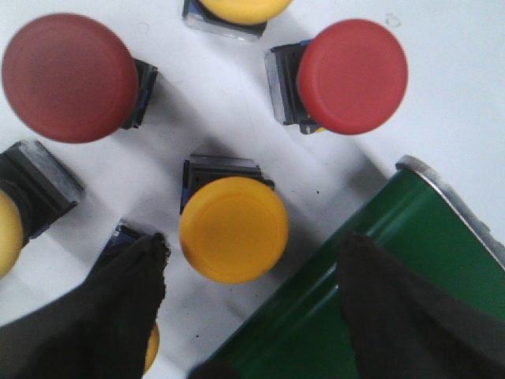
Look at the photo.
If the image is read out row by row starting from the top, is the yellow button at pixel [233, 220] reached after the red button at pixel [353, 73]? Yes.
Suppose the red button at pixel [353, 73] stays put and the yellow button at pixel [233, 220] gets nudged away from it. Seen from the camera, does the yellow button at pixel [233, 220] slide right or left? Left.
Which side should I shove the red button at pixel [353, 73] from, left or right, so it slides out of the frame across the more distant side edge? Right.
